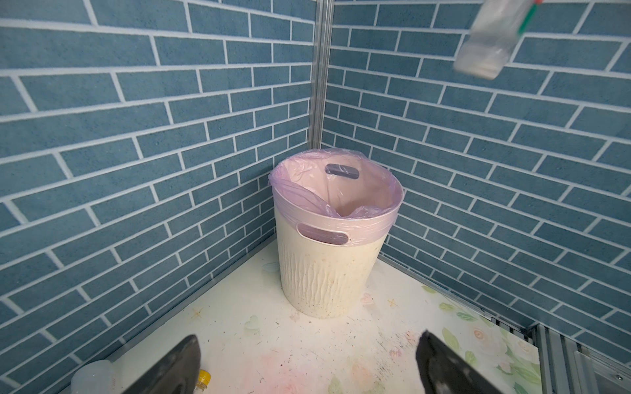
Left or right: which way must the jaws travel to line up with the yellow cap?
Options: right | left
left
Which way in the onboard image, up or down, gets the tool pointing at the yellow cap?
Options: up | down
down
